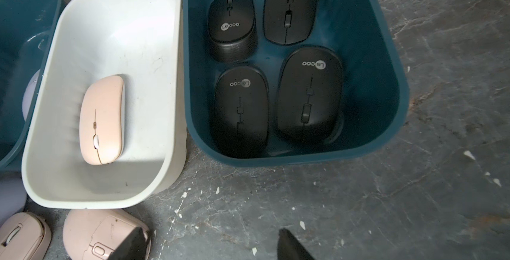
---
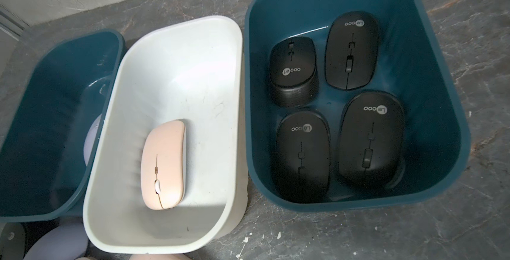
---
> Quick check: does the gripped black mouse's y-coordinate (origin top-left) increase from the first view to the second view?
yes
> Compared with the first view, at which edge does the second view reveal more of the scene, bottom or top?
top
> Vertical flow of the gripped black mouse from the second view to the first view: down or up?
up
